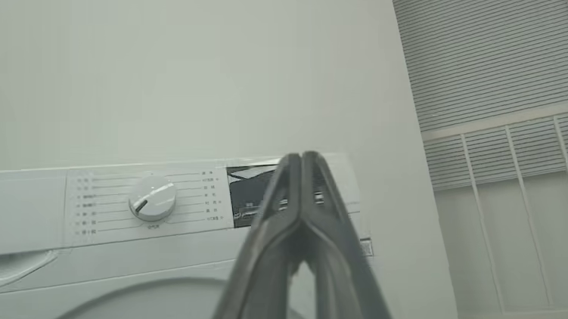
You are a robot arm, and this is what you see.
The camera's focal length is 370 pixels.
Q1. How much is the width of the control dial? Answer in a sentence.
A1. In reality, the control dial is 5.4 cm wide.

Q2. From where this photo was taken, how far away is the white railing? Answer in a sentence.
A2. As far as I can tell, the white railing is 149.4 cm from the camera.

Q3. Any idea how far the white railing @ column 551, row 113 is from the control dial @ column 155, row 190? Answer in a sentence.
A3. distance from the white railing @ column 551, row 113 to the control dial @ column 155, row 190 is roughly 157.5 cm

